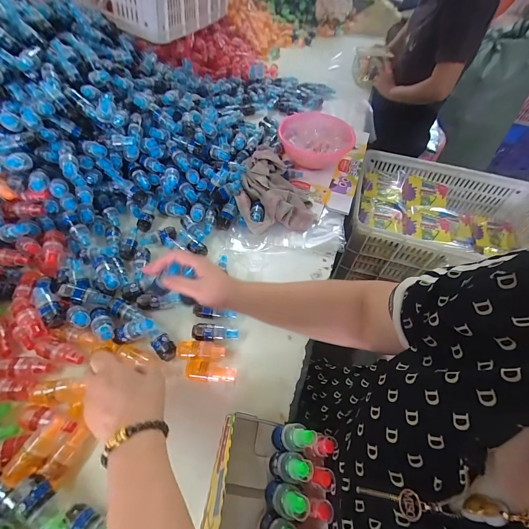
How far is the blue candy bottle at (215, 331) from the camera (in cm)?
48.5
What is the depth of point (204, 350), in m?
0.453
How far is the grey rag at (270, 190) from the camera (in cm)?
68.9
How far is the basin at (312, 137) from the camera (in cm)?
82.7
